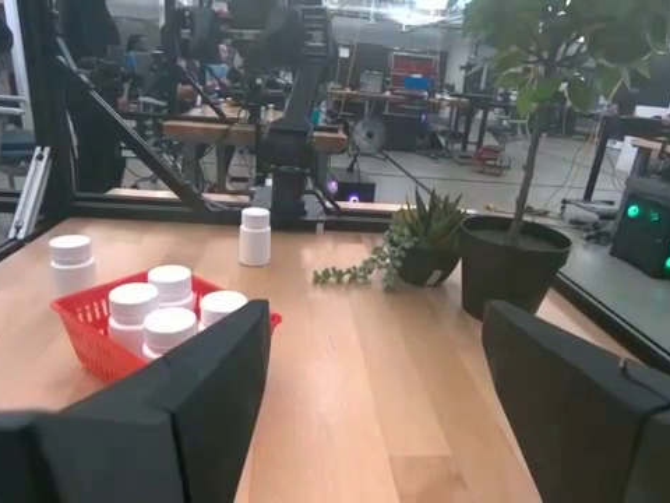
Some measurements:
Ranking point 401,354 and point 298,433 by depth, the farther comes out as point 401,354.
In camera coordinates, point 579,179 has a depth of 4.26 m.
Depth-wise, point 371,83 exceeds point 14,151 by 1.34 m.
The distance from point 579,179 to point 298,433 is 4.67 m.
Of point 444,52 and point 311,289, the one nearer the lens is point 311,289.
